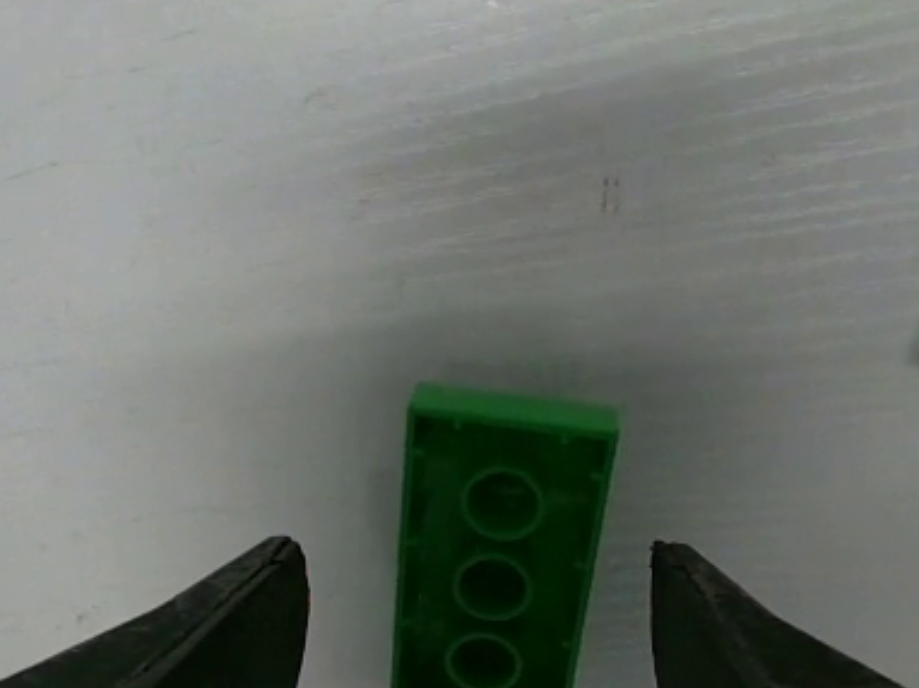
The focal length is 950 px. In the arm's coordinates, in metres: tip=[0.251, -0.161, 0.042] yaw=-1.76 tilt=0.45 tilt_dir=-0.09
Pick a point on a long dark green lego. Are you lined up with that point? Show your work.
Long dark green lego: pixel (508, 472)
Going straight down, the gripper lands at: (476, 553)
Error right in the image ≈ 0.005 m
Error up in the image ≈ 0.015 m
Image right, in the arm's axes = (cos(yaw), sin(yaw)) = (cos(-1.76), sin(-1.76)) = (-0.188, -0.982)
Image up, in the arm's axes = (-sin(yaw), cos(yaw)) = (0.982, -0.188)
Move = error right × image right + error up × image up = 0.005 × (-0.188, -0.982) + 0.015 × (0.982, -0.188) = (0.014, -0.008) m
Goal = tip + move = (0.251, -0.161) + (0.014, -0.008) = (0.265, -0.169) m
Length of the move = √(0.014² + (-0.008)²) = 0.016 m
Lined up (within 0.02 m)? 0.016 < 0.02, so yes
